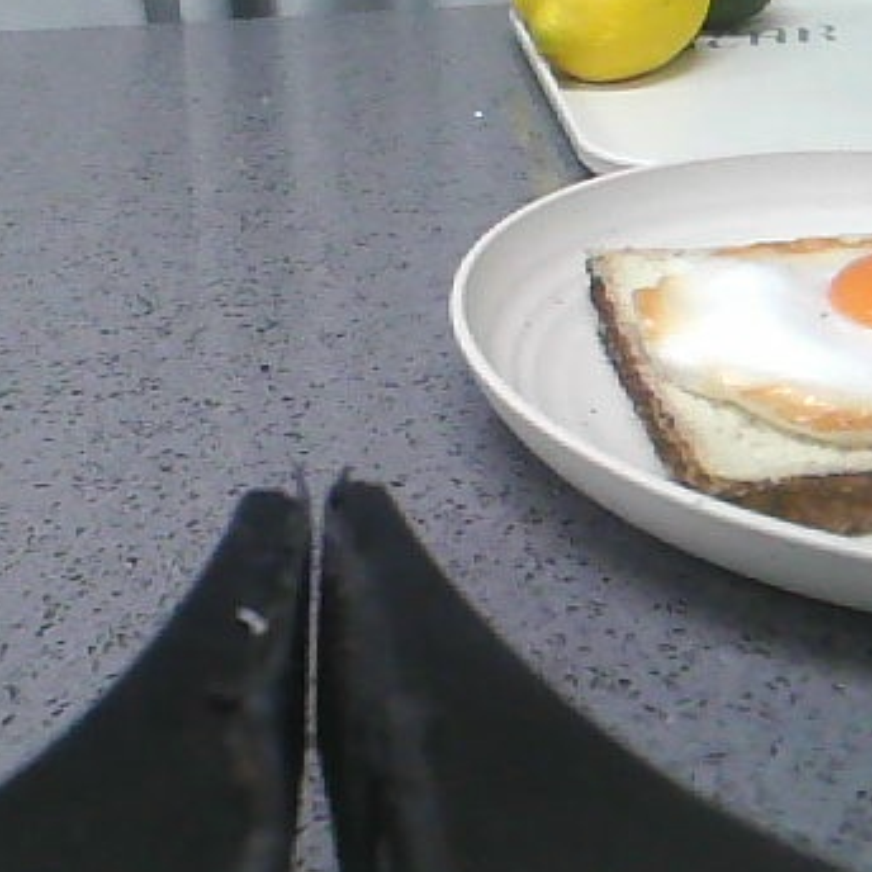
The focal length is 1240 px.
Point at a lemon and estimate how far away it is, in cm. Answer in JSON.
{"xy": [617, 3], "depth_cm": 48.9}
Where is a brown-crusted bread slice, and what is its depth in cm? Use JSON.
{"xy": [728, 455], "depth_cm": 23.8}
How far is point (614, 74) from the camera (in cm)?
50.7
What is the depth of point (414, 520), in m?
0.256
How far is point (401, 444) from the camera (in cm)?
28.2
